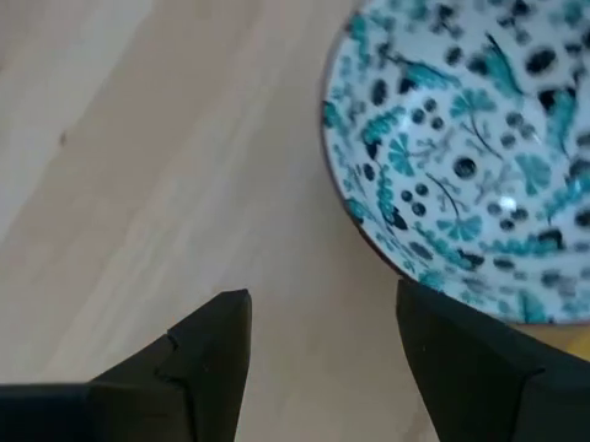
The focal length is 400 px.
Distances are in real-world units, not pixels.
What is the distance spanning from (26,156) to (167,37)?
85mm

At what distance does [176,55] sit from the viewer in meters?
0.183

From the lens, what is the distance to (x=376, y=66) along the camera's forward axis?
14.8cm

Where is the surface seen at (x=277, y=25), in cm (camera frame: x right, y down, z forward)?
(-0.8, -9.2, 18.6)

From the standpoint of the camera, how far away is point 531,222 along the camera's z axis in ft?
0.502

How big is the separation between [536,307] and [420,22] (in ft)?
0.344

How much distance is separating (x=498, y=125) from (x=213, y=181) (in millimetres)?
121

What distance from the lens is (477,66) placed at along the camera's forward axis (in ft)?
0.524

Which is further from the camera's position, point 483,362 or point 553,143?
point 553,143

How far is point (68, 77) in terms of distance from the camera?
0.182 metres

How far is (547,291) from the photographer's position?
12.5cm

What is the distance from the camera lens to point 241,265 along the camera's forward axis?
0.546 ft

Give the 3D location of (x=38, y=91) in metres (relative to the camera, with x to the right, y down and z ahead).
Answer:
(-0.120, -0.060, 0.181)

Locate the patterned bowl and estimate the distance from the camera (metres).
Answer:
(514, 160), 0.162 metres

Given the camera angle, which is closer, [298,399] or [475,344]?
[475,344]

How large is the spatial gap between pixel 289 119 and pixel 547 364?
14.0 cm

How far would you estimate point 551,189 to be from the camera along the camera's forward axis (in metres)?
0.154

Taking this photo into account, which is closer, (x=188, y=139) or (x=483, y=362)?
(x=483, y=362)
